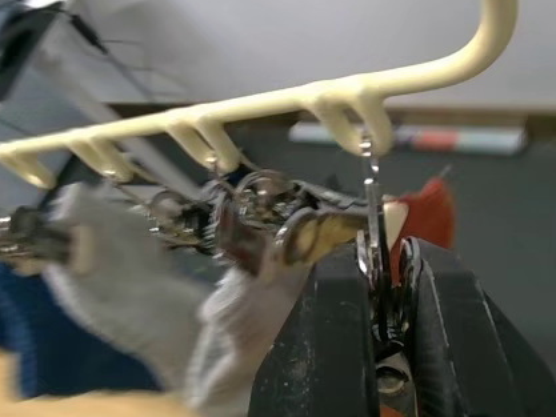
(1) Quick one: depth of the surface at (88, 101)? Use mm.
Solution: 1132 mm
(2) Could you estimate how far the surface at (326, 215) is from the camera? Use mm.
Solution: 122 mm
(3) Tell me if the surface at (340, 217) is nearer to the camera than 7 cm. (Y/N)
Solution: N
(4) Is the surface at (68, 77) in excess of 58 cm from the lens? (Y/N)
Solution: Y
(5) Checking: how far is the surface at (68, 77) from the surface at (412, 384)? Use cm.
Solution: 113.8 cm
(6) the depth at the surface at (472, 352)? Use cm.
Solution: 6.5 cm
